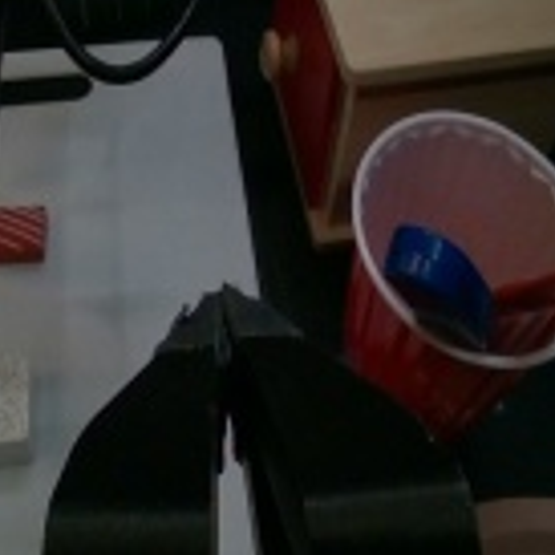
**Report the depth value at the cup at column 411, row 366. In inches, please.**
10.6 inches.

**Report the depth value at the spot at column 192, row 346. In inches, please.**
4.4 inches.

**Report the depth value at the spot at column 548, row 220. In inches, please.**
11.3 inches.

